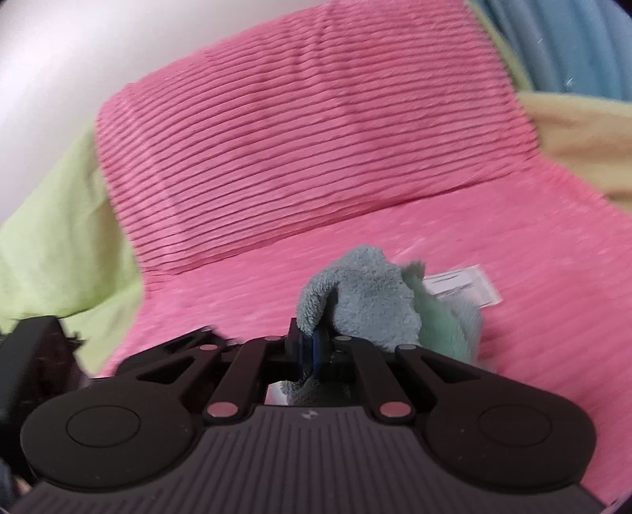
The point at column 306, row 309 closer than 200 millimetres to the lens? Yes
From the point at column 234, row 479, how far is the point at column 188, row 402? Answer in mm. Approx. 29 millimetres
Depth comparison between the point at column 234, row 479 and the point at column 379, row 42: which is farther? The point at column 379, row 42
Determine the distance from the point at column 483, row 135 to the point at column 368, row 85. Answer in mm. Approx. 218 millimetres
